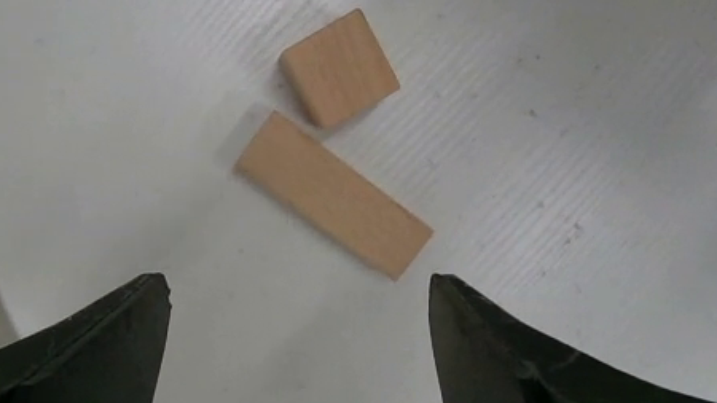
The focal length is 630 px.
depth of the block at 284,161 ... 223 millimetres
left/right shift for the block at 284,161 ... 6 millimetres left
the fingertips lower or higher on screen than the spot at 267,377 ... higher
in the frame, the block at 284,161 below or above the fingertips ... above
